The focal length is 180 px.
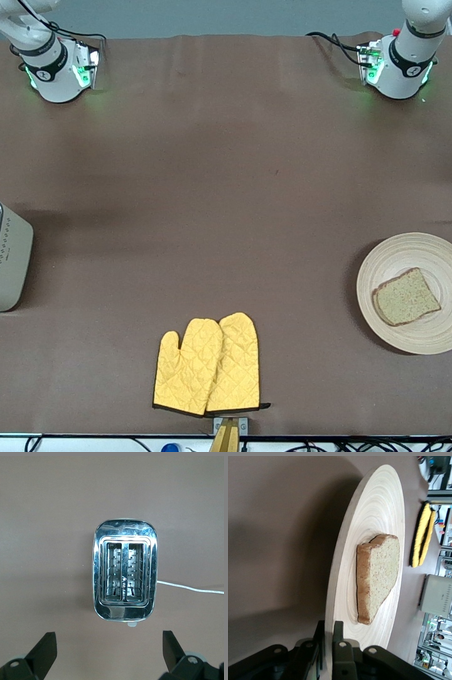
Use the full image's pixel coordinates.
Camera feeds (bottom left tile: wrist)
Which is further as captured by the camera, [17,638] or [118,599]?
[17,638]

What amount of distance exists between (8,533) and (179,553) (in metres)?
0.576

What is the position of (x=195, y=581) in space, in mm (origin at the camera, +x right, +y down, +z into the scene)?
(282, 45, 596)

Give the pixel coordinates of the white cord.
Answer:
(204,590)

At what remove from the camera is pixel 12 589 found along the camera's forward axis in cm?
64.1

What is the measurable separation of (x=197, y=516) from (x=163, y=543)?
0.455ft

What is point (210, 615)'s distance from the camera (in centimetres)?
60.5

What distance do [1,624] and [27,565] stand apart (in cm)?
23.8

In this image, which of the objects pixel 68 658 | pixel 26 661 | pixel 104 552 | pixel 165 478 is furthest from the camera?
pixel 68 658

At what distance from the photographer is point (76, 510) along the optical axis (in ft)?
1.969

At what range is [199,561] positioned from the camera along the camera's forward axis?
58.9 cm

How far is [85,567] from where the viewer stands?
61.8cm

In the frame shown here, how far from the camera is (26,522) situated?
615mm

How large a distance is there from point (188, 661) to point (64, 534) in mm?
573

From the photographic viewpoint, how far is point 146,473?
0.573 m

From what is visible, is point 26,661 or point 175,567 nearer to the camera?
point 26,661

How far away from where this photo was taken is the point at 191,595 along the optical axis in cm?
60.2

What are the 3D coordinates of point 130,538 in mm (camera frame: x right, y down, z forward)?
(44, -68, 420)
